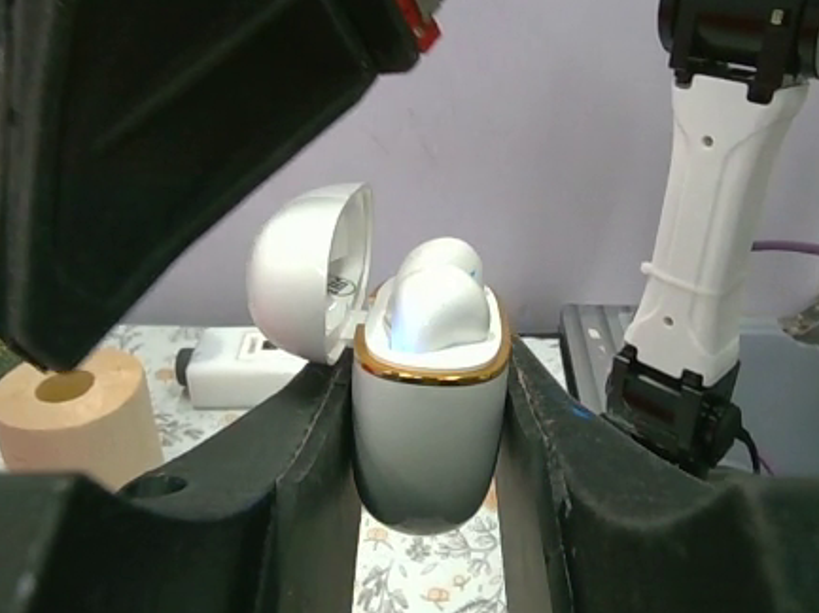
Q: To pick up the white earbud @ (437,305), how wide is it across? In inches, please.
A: 0.6 inches
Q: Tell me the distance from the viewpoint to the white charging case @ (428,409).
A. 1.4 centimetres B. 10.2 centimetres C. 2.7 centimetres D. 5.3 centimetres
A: B
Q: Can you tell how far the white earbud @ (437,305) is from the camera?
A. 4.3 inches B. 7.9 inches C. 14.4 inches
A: A
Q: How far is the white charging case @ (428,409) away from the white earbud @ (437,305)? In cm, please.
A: 1.5 centimetres
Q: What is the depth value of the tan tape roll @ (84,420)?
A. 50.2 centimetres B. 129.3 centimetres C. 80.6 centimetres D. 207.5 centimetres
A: A
